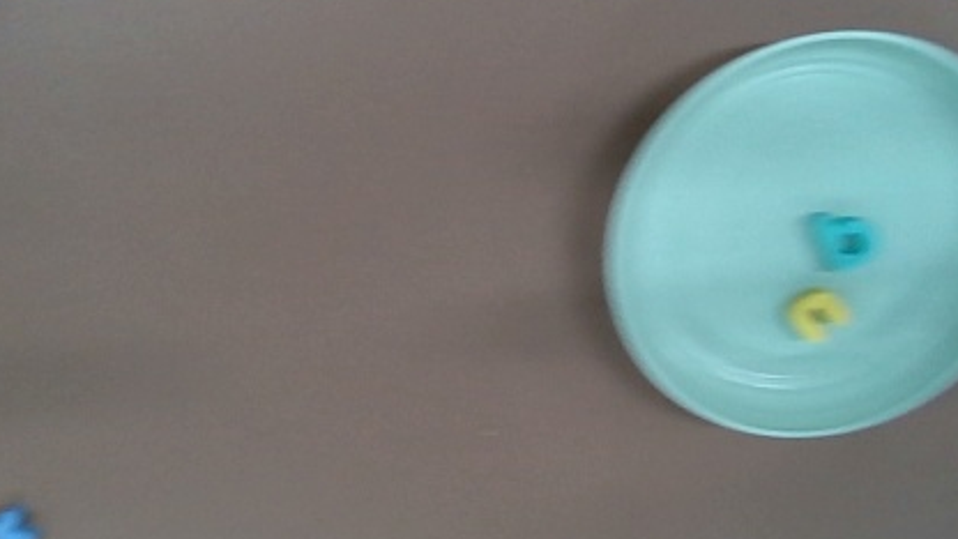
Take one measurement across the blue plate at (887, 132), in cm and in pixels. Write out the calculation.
Physical size: about 19.6 cm
Edges: (825, 35), (825, 434)
Size in the image = 434 - 35 = 399 px
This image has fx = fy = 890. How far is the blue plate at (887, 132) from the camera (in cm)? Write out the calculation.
Depth = focal length * physical size / size in the image = 890 * 19.6 / 399 = 43.7 cm
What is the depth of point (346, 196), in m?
0.43
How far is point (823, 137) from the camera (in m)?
0.41
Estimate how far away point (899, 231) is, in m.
0.43
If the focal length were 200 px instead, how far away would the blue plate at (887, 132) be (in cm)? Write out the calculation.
Depth = focal length * physical size / size in the image = 200 * 19.6 / 399 = 9.8 cm
